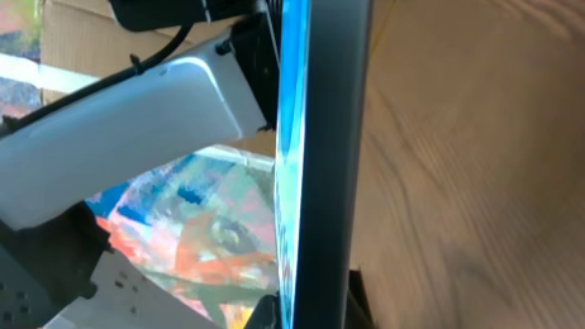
Who's closer to the camera, the phone at pixel [324, 136] or the point at [453, 262]?
[a] the point at [453, 262]
[b] the phone at pixel [324, 136]
Answer:
[b]
depth of the point at [132, 115]
[a] 366 millimeters
[b] 530 millimeters
[c] 253 millimeters
Answer:
[c]
How far is the point at [467, 139] to the point at [453, 262]?
[a] 457 millimeters
[b] 859 millimeters
[c] 243 millimeters
[d] 129 millimeters
Answer:
[d]
The point at [467, 139]: more than 900 millimeters from the lens or not?
[a] No
[b] Yes
Answer:
[a]
Give me the depth of the point at [188, 93].
[a] 86 millimeters
[b] 170 millimeters
[c] 240 millimeters
[d] 121 millimeters
Answer:
[c]
Checking: how far is the point at [14, 120] from my camera right now?
[a] 479 millimeters
[b] 1501 millimeters
[c] 270 millimeters
[d] 848 millimeters
Answer:
[c]
